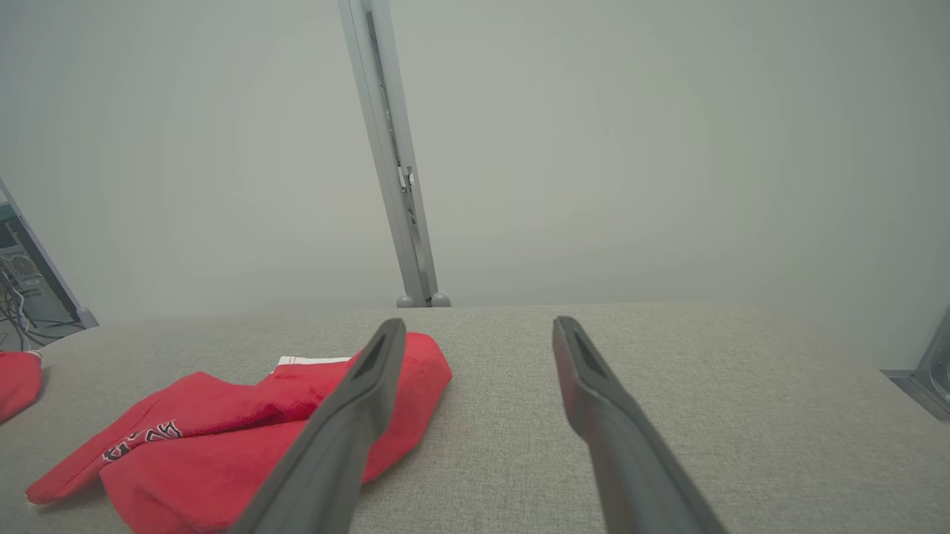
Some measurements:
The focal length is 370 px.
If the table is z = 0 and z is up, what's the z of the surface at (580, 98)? Its height is 229 mm.
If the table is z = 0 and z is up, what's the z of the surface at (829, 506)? Its height is 0 mm.
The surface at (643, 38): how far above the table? It's 299 mm up.
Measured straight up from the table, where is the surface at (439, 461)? Its height is 0 mm.
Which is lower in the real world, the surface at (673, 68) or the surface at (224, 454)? It's the surface at (224, 454).
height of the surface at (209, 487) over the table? It's 38 mm up.
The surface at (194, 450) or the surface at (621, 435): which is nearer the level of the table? The surface at (194, 450) is lower.
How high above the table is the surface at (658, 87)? It's 235 mm up.
